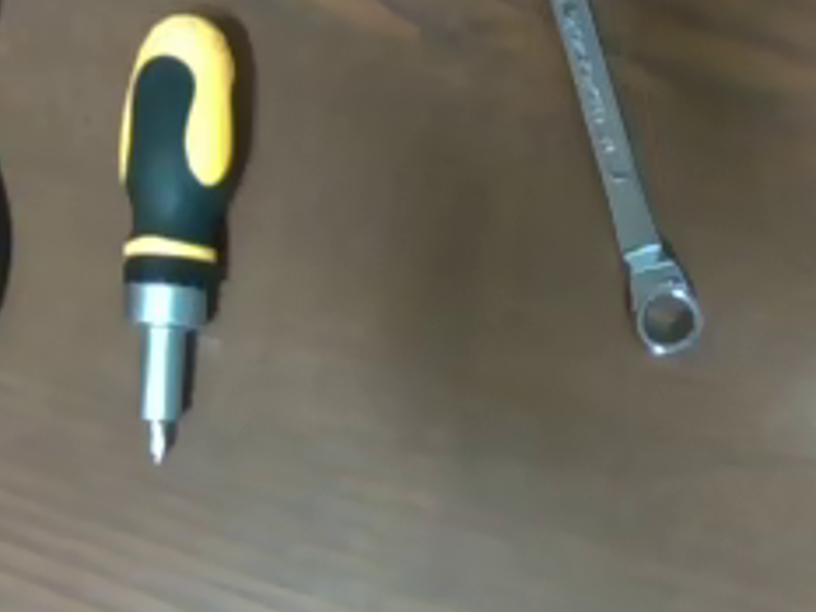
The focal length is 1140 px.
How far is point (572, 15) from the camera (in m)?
0.324
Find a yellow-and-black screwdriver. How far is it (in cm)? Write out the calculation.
Location: (176, 155)
Edges: (176, 15), (176, 424)
Size in pixels = 424 - 15 = 409 px
Physical size ~ 11.0 cm
Depth = focal length * physical size / size in pixels = 1140 * 11.0 / 409 = 30.7 cm
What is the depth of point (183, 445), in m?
0.315
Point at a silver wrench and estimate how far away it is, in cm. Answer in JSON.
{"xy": [667, 309], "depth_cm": 31.6}
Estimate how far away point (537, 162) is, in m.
0.324
